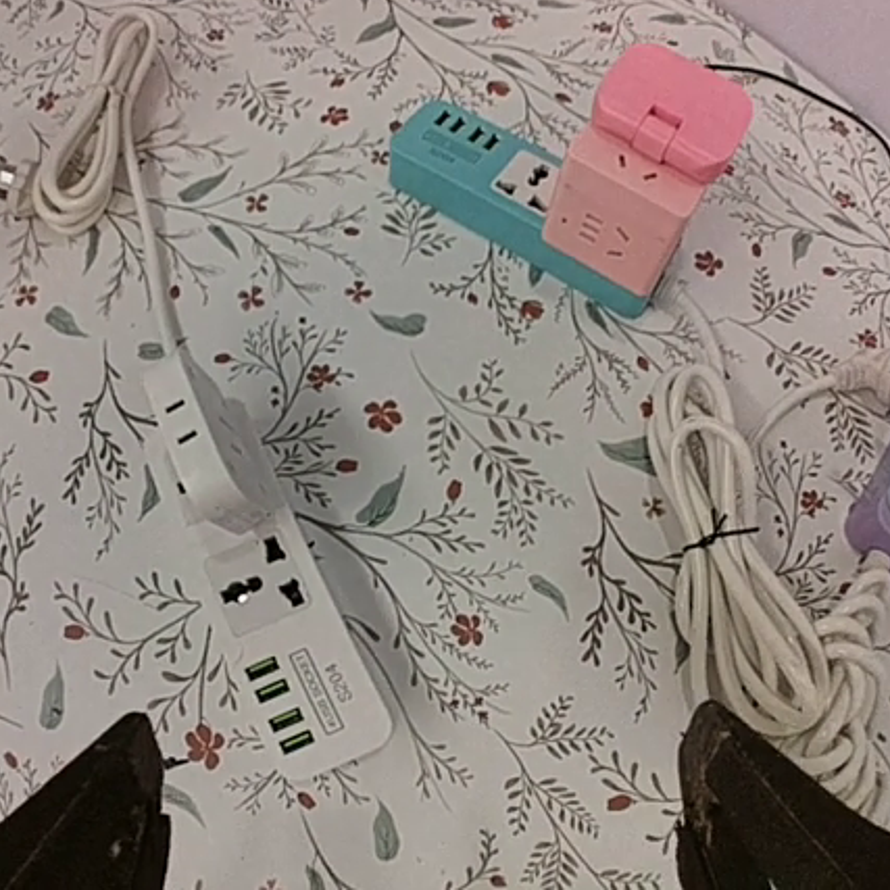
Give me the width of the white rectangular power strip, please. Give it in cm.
approximately 4.2 cm
